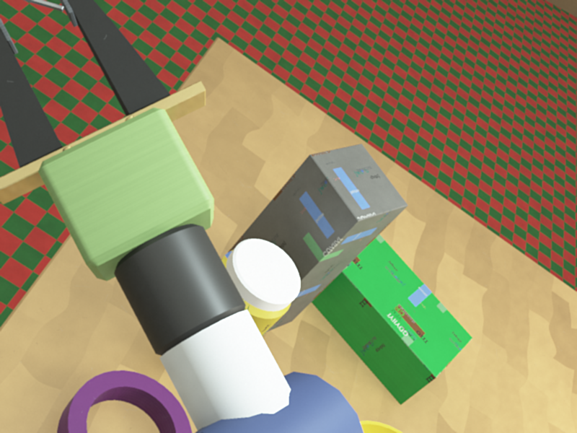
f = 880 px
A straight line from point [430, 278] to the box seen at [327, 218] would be 363 millimeters long.
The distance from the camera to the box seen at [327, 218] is 744 millimeters.
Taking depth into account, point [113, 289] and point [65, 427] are 161 millimeters apart.
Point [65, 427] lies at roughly 671 millimeters from the camera.
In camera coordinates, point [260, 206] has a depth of 982 millimeters.
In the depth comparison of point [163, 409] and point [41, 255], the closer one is point [163, 409].
